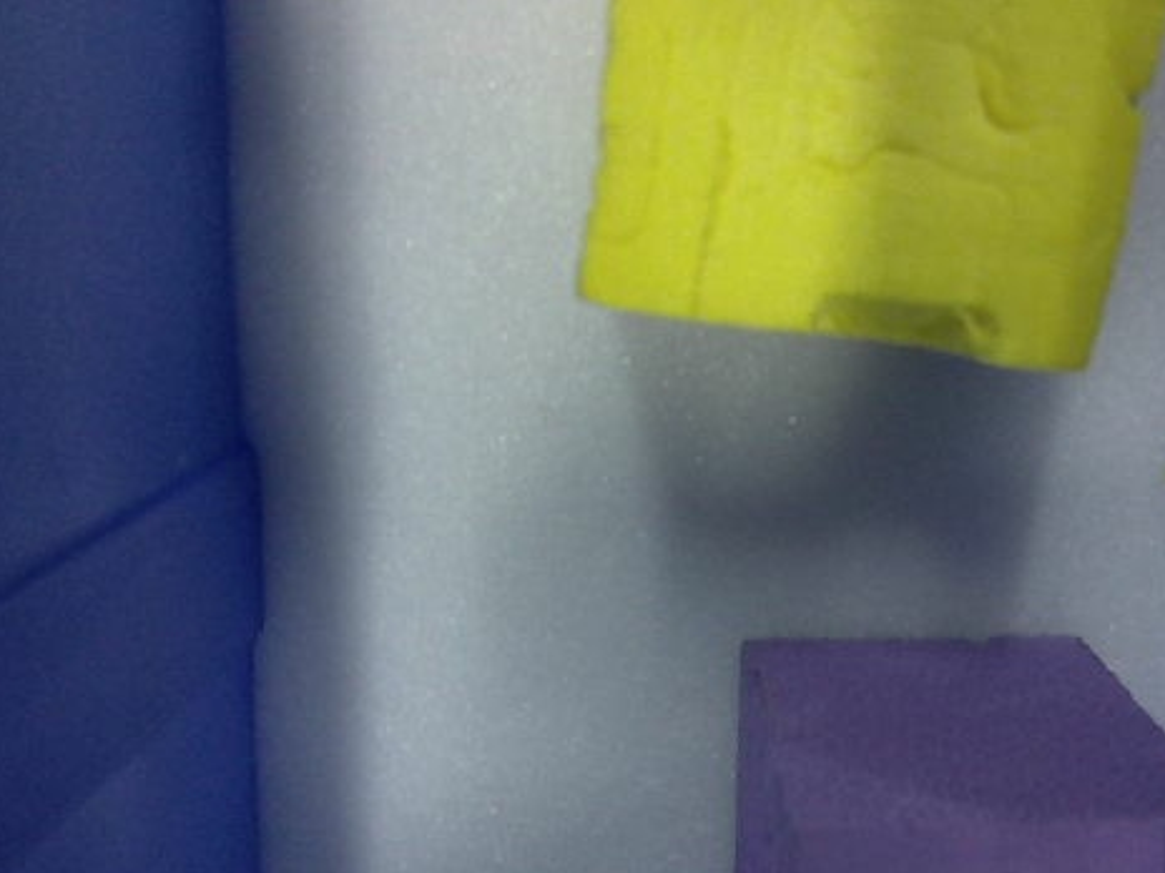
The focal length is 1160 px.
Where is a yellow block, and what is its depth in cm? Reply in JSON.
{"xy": [872, 131], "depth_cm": 12.2}
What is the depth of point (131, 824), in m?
0.16
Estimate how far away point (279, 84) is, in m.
0.17
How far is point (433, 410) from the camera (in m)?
0.19
